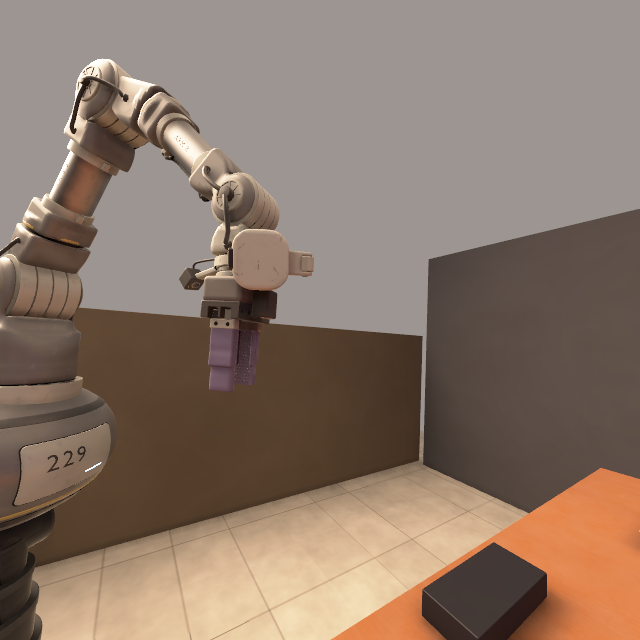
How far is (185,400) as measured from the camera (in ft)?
5.502

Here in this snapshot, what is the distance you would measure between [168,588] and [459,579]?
4.648 feet

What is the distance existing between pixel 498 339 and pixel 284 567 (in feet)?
6.711

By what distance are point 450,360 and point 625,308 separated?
115.2cm

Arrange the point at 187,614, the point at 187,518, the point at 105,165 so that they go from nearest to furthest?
1. the point at 105,165
2. the point at 187,614
3. the point at 187,518

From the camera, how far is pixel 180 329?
167.4 cm

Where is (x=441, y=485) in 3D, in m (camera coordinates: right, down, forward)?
(0.969, 1.320, 2.304)

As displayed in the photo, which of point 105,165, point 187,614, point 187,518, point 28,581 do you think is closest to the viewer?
point 105,165

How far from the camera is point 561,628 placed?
400 mm

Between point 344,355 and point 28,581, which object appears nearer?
point 28,581

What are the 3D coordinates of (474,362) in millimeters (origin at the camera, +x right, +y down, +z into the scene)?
(1267, 348, 2368)

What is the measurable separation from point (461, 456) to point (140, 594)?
2.259m

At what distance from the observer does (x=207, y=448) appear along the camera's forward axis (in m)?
1.735

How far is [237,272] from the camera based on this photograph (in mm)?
313

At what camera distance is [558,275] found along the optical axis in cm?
194.5

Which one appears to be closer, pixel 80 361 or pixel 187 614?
pixel 187 614

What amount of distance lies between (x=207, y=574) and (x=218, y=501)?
0.447 m

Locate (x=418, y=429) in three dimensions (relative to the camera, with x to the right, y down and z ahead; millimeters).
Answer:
(952, 1058, 2790)

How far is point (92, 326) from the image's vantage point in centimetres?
145.4

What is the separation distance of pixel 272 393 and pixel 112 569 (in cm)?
110.9

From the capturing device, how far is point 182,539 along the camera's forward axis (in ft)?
5.073

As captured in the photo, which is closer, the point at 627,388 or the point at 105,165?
the point at 105,165

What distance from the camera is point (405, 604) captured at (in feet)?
1.392
